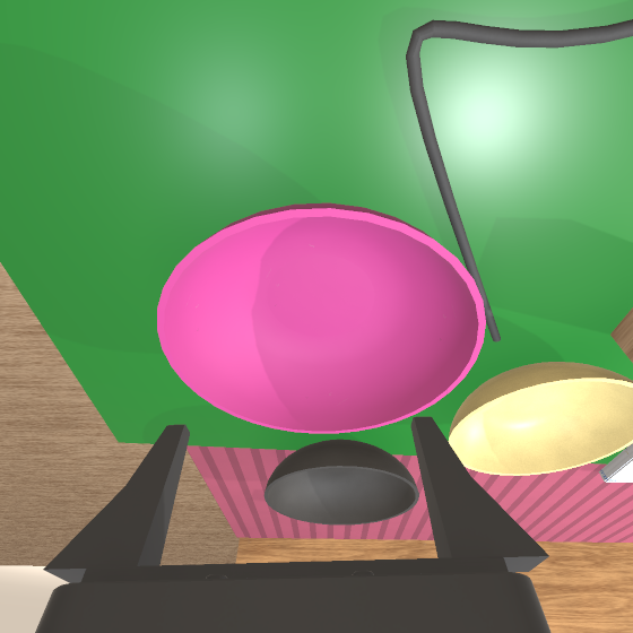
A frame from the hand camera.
(1) Give me the depth of the spot at pixel column 185, row 328. I need it in centimetres. Digits only.
Solution: 17.8
(2) I'd like to know the distance between the bowl at column 321, row 319 and the spot at pixel column 185, row 328. I need it in centimetres. Digits only.
Solution: 7.4
(3) How far is the bowl at column 321, row 319 from where the picture was taken in centimetres? Digits only.
Solution: 20.8
(4) I'd like the distance from the camera to the spot at pixel column 504, row 462. I need it in centimetres. Digits only.
Solution: 27.7
